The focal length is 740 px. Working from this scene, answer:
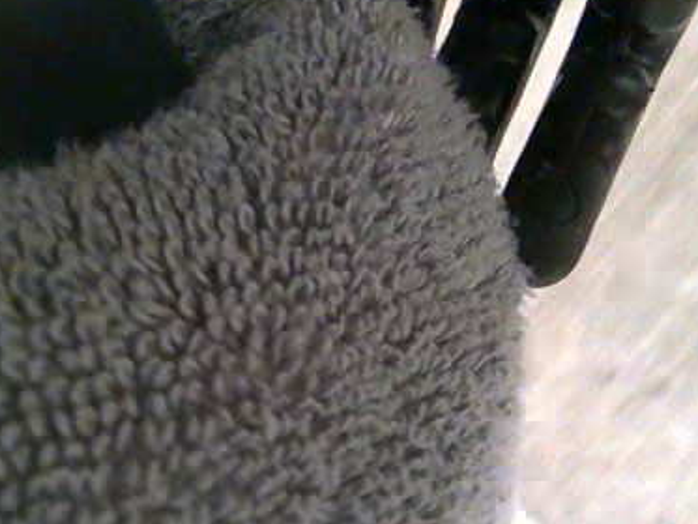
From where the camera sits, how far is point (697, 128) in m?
0.628

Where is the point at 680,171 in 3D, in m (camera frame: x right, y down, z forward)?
(0.277, -0.076, 0.632)

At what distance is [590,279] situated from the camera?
2.169ft

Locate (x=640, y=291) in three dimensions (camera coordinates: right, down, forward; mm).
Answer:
(247, 25, 639)

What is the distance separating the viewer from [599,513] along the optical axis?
640mm

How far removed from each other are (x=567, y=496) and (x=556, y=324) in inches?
5.94

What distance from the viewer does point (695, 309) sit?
617mm

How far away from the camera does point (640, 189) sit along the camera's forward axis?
64.6 centimetres

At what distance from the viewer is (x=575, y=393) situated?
25.90 inches

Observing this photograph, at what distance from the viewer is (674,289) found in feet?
2.052

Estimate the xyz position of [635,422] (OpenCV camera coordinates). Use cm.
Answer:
(24.1, 13.5, 63.2)

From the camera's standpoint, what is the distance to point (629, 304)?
2.107 ft

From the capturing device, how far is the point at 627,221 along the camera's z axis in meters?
0.649
